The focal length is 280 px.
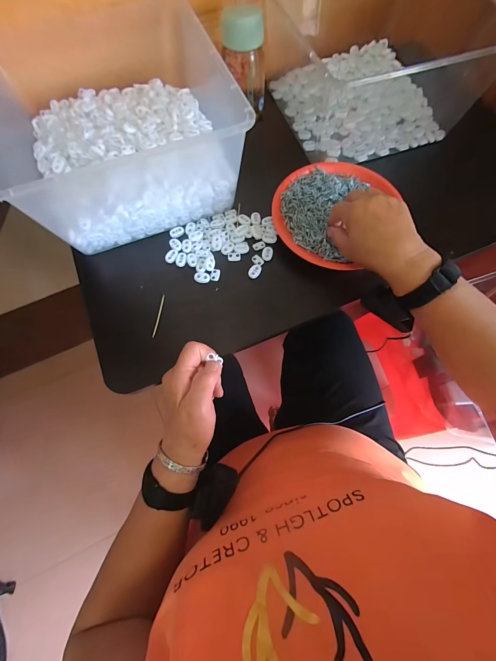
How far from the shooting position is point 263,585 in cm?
19.6

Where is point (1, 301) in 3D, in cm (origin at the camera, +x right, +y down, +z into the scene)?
(-117.9, -14.0, 133.1)

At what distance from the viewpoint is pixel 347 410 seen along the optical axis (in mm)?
490

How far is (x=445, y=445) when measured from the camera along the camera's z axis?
617 millimetres

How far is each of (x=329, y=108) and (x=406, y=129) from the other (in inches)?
5.63

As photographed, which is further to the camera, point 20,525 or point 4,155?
point 20,525

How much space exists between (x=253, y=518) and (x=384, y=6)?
2.759ft

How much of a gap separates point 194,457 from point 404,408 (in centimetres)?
57.3

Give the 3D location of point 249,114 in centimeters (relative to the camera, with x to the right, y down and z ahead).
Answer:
(0.1, -24.5, 31.5)

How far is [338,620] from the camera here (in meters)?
0.174

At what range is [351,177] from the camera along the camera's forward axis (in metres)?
0.441

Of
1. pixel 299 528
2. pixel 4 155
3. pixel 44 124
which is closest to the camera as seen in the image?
pixel 299 528

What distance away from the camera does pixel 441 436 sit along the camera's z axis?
62.1 cm

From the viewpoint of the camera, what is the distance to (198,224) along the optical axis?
43.4 centimetres

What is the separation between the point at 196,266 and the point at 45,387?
3.290 feet

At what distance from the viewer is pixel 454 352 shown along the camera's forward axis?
0.324 meters

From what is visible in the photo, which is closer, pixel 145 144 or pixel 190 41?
pixel 145 144

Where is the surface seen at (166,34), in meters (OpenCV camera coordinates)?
(-0.129, -0.465, 0.436)

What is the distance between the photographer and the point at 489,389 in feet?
0.979

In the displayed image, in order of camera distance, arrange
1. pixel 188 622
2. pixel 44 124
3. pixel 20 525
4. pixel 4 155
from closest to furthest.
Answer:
pixel 188 622 < pixel 4 155 < pixel 44 124 < pixel 20 525

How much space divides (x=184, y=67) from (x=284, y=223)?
324 millimetres

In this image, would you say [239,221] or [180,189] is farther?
[239,221]

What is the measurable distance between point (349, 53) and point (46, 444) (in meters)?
1.415
